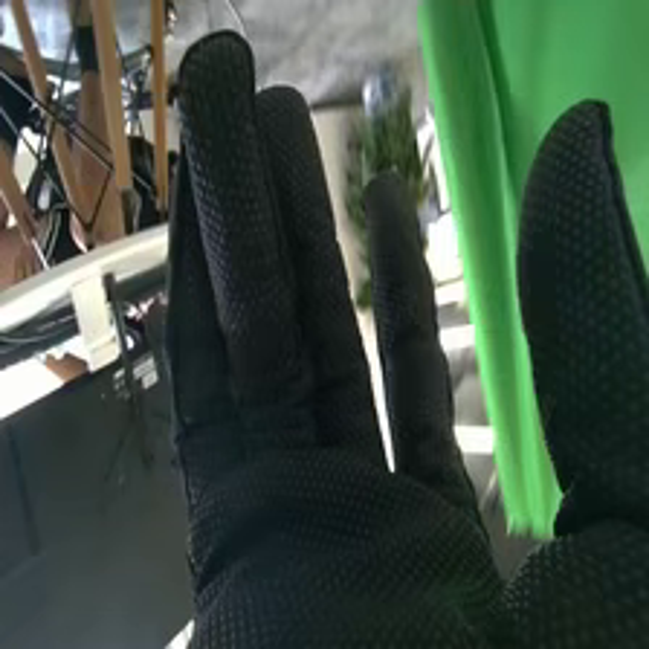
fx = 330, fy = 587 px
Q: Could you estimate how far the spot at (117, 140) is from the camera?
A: ~0.652 meters
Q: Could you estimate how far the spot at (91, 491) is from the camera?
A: ~0.636 meters
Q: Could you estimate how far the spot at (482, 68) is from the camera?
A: ~1.187 meters
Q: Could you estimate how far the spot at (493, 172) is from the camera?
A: ~1.230 meters
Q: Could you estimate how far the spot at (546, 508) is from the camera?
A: ~1.212 meters
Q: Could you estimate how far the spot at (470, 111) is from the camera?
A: ~1.217 meters
